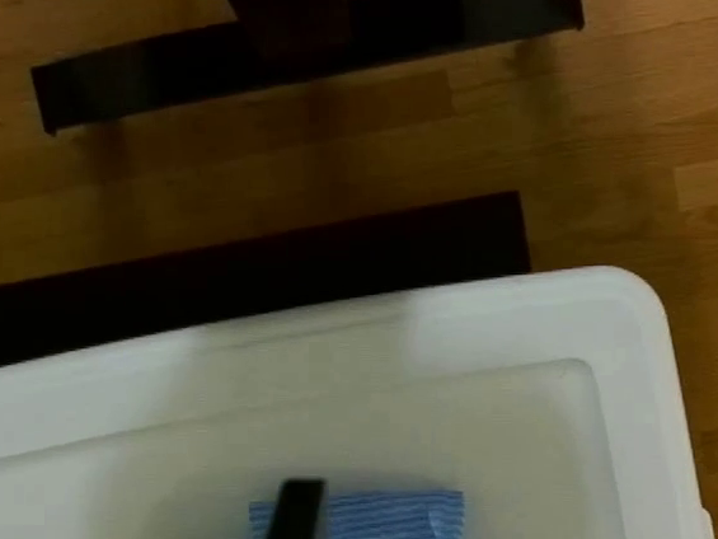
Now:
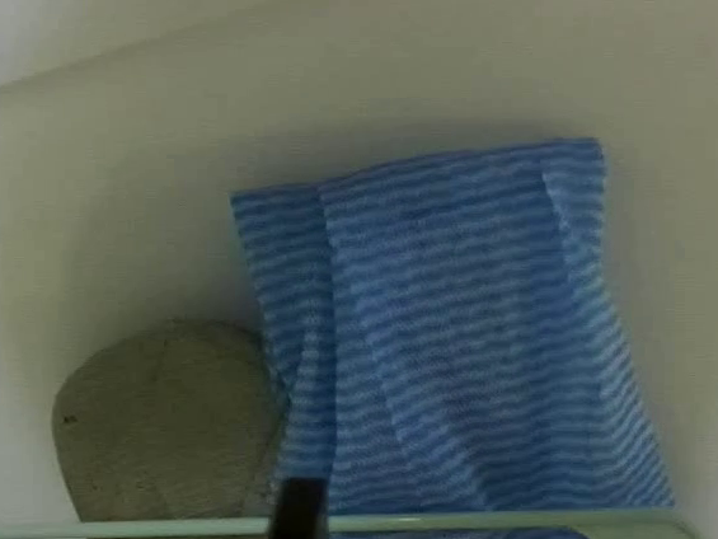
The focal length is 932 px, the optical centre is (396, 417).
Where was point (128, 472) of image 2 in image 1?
out of view
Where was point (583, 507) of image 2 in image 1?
out of view
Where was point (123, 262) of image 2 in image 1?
[178, 537]
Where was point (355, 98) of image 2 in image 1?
[326, 457]
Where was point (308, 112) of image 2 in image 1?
[298, 462]
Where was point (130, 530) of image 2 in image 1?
out of view
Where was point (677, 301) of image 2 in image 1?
out of view
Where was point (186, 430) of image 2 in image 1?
out of view
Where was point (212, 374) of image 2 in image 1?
out of view
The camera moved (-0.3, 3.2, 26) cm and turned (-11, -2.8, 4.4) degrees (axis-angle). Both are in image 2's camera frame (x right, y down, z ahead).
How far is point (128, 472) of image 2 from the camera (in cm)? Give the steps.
Match in image 1: out of view, so can't triangulate
Depth ≈ 36.7 cm
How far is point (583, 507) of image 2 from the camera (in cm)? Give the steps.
Match in image 1: out of view, so can't triangulate
Depth ≈ 37.1 cm
